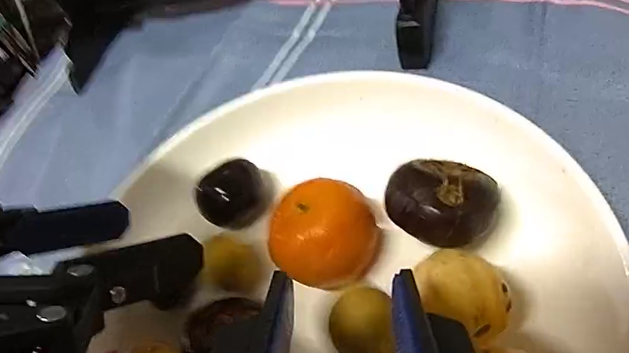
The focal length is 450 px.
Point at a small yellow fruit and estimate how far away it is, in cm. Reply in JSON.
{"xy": [231, 265], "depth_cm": 19.1}
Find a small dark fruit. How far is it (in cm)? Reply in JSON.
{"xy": [231, 193], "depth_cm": 20.2}
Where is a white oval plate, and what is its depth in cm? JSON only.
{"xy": [561, 249], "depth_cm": 14.6}
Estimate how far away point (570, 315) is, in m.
0.134
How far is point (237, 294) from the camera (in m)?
0.192
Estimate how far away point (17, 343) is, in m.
0.078
